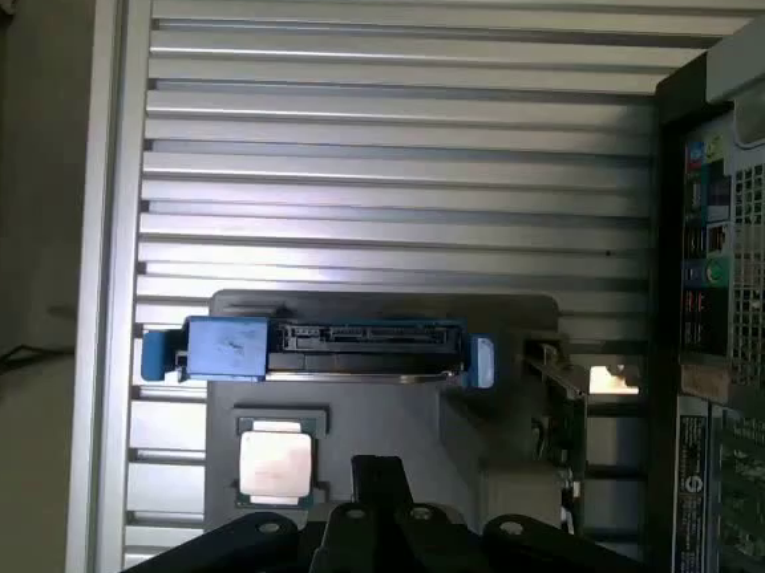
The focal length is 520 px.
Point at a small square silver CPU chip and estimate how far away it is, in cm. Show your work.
Position in the image: (276, 463)
Edges: (239, 466), (312, 469)
Apparent size = √((312 - 239)² + (469 - 466)²) = 73 px
Physical size ≈ 4.3 cm
Depth = focal length · physical size / apparent size = 520 · 4.3 / 73 = 30.6 cm
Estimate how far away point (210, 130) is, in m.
0.34
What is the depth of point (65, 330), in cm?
118.8
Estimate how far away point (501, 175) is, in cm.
33.2
